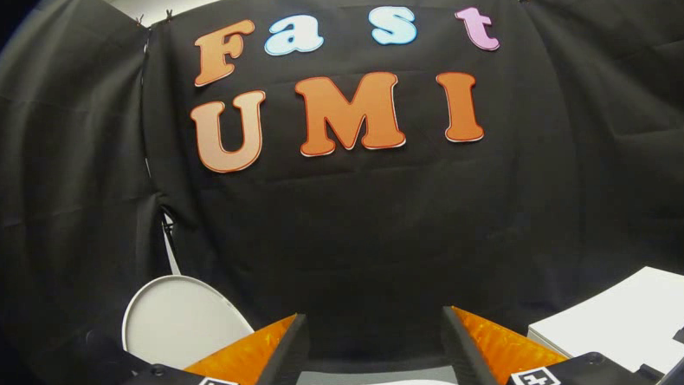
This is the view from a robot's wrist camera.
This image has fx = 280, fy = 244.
What's the range from the camera to the surface at (568,107)? No need to be exact.
0.98 meters.
For this image, determine the depth of the black cloth wall at pixel (364,226). No need to be exact.
1.10 meters.
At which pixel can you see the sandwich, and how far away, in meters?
This photo doesn't show any sandwich.
